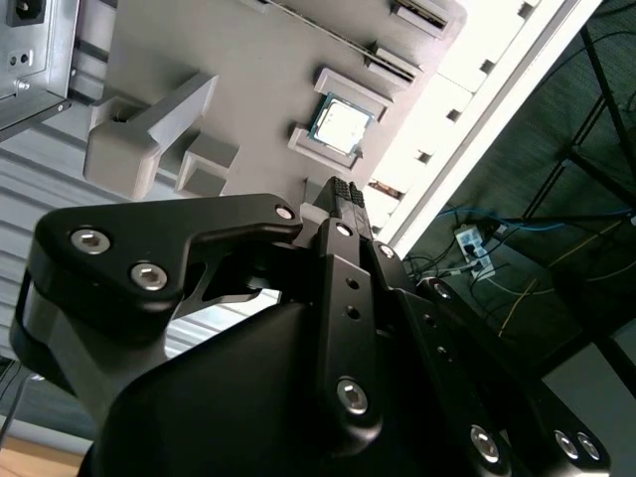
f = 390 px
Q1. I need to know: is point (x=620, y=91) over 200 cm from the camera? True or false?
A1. false

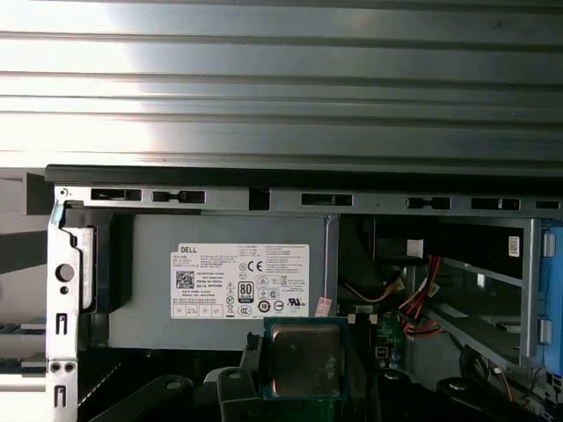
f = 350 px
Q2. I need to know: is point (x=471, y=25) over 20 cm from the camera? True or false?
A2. true

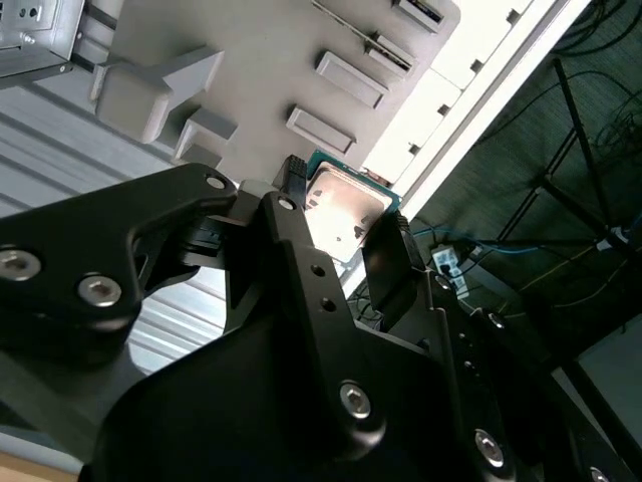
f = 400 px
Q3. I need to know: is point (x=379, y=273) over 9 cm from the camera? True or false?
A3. true

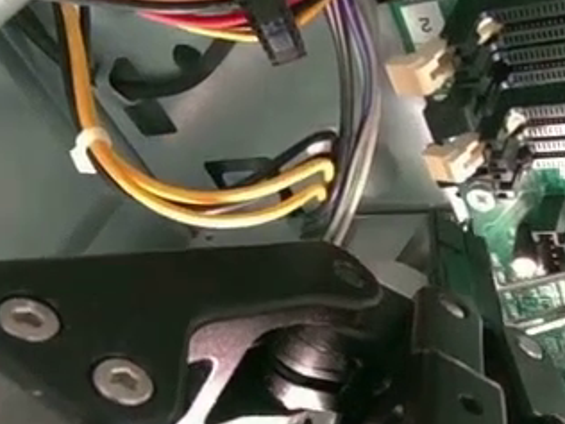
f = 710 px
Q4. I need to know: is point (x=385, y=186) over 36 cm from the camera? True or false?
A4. false

